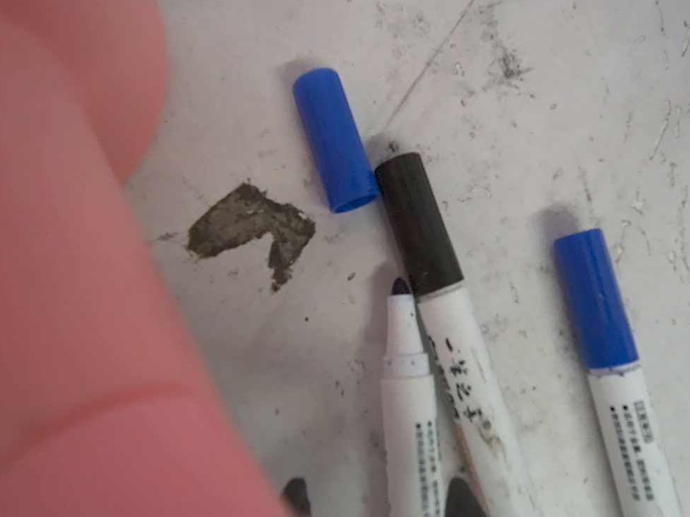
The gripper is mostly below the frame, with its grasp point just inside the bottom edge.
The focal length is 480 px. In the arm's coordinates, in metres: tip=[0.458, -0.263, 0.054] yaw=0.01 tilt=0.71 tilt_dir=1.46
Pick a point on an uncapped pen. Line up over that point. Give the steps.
Uncapped pen: at (410, 406)
Spot straight below the gripper: (367, 476)
Offset right in the picture ≈ 0.011 m
Offset up in the picture ≈ 0.016 m
Picture right, in the arm's axes = (cos(yaw), sin(yaw)) = (cos(0.01), sin(0.01)) = (1.000, 0.010)
Picture up, in the arm's axes = (-sin(yaw), cos(yaw)) = (-0.010, 1.000)
Move = offset right × picture right + offset up × picture up = 0.011 × (1.000, 0.010) + 0.016 × (-0.010, 1.000) = (0.011, 0.016) m
New position = tip + move = (0.458, -0.263) + (0.011, 0.016) = (0.469, -0.247) m
Distance to move = √(0.011² + 0.016²) = 0.019 m
Lined up already (within 0.02 m)? 0.019 < 0.02, so yes
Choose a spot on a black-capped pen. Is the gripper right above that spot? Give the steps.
Black-capped pen: at (457, 361)
Spot straight below the gripper: (367, 476)
Offset right in the picture ≈ 0.021 m
Offset up in the picture ≈ 0.027 m
Picture right, in the arm's axes = (cos(yaw), sin(yaw)) = (cos(0.01), sin(0.01)) = (1.000, 0.010)
Picture up, in the arm's axes = (-sin(yaw), cos(yaw)) = (-0.010, 1.000)
Move = offset right × picture right + offset up × picture up = 0.021 × (1.000, 0.010) + 0.027 × (-0.010, 1.000) = (0.021, 0.027) m
New position = tip + move = (0.458, -0.263) + (0.021, 0.027) = (0.479, -0.236) m
Distance to move = √(0.021² + 0.027²) = 0.034 m
Lined up (within 0.02 m)? 0.034 ≥ 0.02, so no
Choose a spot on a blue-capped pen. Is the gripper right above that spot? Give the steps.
Blue-capped pen: at (626, 449)
Spot straight below the gripper: (367, 476)
Offset right in the picture ≈ 0.065 m
Offset up in the picture ≈ 0.005 m
Picture right, in the arm's axes = (cos(yaw), sin(yaw)) = (cos(0.01), sin(0.01)) = (1.000, 0.010)
Picture up, in the arm's axes = (-sin(yaw), cos(yaw)) = (-0.010, 1.000)
Move = offset right × picture right + offset up × picture up = 0.065 × (1.000, 0.010) + 0.005 × (-0.010, 1.000) = (0.065, 0.006) m
New position = tip + move = (0.458, -0.263) + (0.065, 0.006) = (0.523, -0.257) m
Distance to move = √(0.065² + 0.006²) = 0.065 m
Lined up (within 0.02 m)? 0.065 ≥ 0.02, so no
